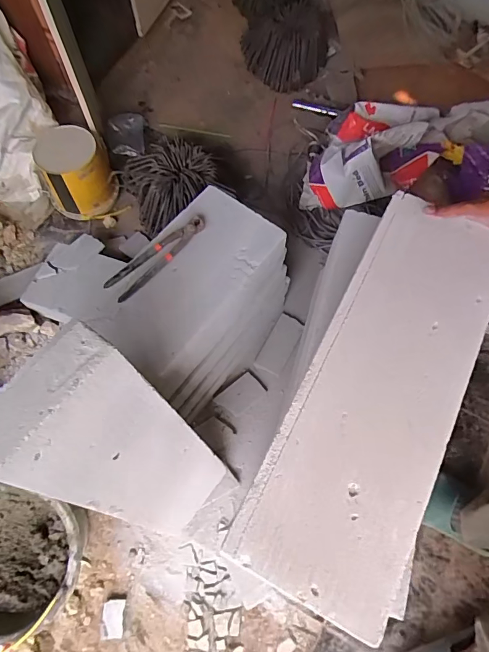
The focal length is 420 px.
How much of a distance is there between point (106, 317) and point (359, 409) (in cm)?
46.1

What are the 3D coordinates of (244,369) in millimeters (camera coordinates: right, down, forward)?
(1, 114, 1099)

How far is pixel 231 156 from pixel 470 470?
112.6 centimetres

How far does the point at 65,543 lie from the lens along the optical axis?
0.84 meters

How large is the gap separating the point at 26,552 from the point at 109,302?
1.927 feet

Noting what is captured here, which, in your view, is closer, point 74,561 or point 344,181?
point 74,561

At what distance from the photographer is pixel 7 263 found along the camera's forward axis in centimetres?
120.1

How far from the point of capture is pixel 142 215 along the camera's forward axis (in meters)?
1.23

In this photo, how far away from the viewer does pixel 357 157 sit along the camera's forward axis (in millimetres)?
1110

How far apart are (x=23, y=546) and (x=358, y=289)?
0.88 meters

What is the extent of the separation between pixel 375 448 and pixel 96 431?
0.36 meters

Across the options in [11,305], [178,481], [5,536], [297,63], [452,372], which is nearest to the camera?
[452,372]

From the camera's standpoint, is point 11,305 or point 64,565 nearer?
point 64,565

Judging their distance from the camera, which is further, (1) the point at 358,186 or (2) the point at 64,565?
(1) the point at 358,186

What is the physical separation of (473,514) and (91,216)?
1217mm

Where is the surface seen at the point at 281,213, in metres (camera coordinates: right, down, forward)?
(0.112, -0.344, 1.281)

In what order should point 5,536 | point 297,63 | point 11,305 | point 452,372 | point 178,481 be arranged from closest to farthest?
point 452,372
point 178,481
point 5,536
point 11,305
point 297,63

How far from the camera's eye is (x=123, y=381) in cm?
52.8

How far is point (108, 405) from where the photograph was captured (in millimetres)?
533

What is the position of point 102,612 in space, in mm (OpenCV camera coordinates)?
(-317, 641, 939)

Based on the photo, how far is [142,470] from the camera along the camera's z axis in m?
0.67

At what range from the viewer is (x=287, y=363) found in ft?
3.64

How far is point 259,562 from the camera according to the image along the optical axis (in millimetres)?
488
